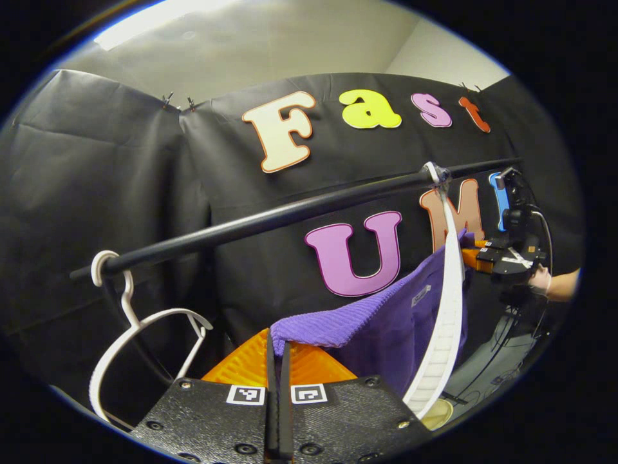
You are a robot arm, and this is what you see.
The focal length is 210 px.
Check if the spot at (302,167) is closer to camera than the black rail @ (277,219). No.
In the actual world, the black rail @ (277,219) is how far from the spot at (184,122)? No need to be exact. 761 millimeters.
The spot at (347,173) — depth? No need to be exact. 591 millimeters.
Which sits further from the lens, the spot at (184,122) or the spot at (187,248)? The spot at (184,122).
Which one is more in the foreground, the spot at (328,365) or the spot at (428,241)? The spot at (328,365).
